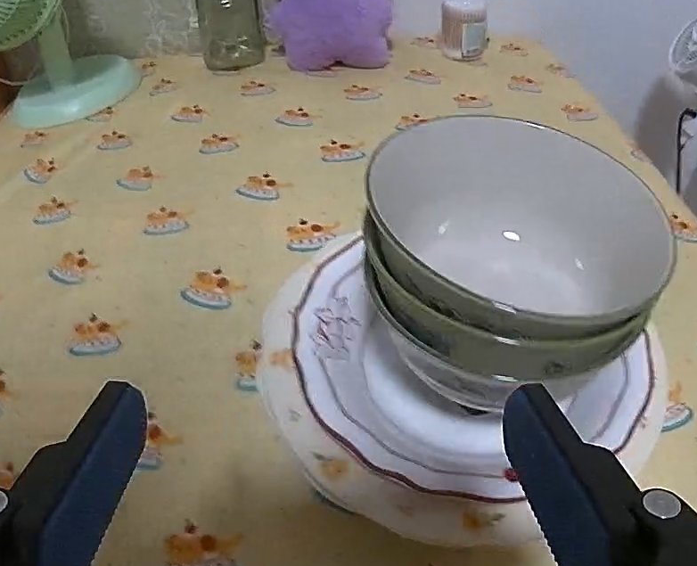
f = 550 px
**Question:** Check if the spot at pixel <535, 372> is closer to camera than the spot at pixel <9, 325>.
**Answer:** Yes

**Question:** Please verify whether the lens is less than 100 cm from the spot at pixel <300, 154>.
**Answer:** Yes

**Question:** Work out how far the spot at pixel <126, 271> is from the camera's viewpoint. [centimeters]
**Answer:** The camera is 36.8 cm from the spot at pixel <126, 271>.

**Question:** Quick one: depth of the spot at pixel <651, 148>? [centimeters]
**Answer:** It's 83.8 cm away.

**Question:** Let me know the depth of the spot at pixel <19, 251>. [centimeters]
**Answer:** 38.5 cm, roughly.

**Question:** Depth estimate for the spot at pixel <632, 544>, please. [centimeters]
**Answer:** 6.9 cm or so.

